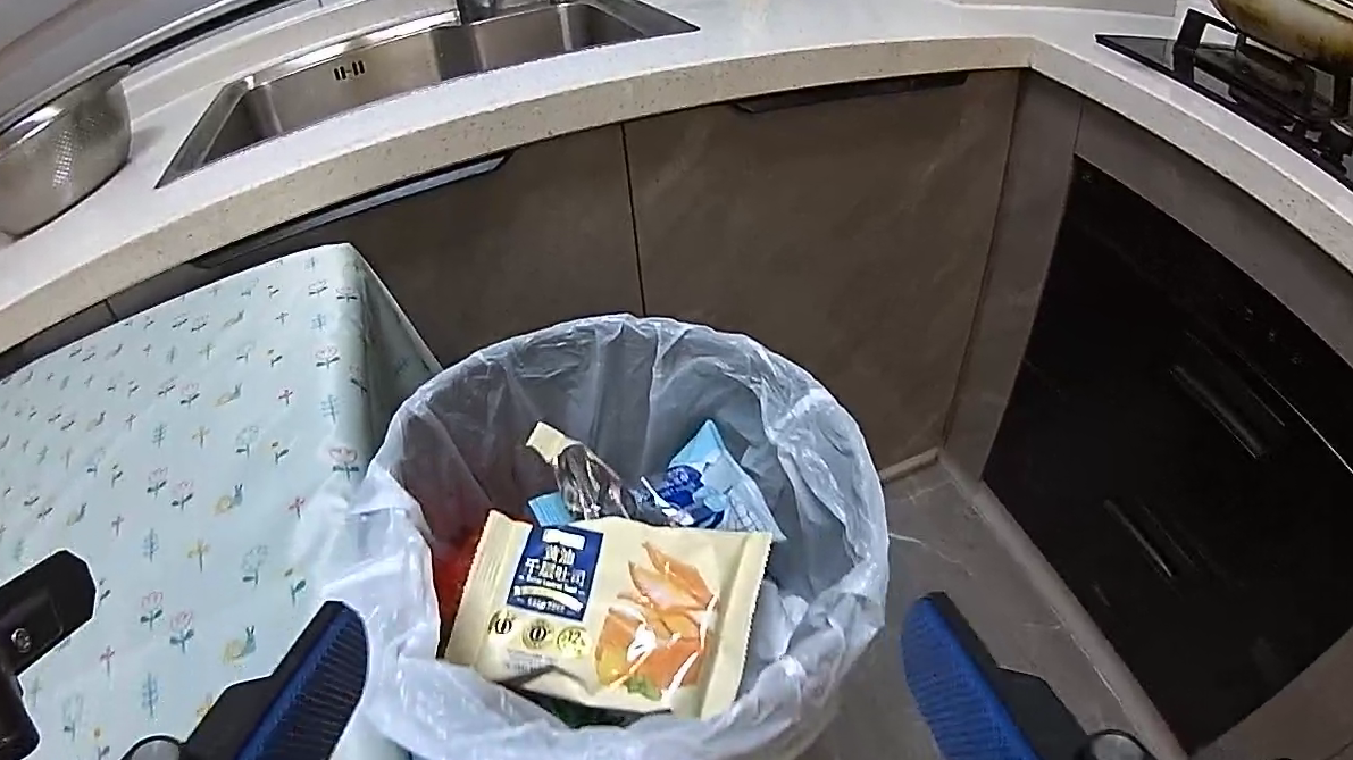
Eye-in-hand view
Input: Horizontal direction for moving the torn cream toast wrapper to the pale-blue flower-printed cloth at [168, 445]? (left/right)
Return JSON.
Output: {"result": "left"}
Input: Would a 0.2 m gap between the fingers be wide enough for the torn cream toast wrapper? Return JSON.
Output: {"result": true}
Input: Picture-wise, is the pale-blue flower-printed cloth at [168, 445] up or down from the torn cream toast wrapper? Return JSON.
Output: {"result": "up"}
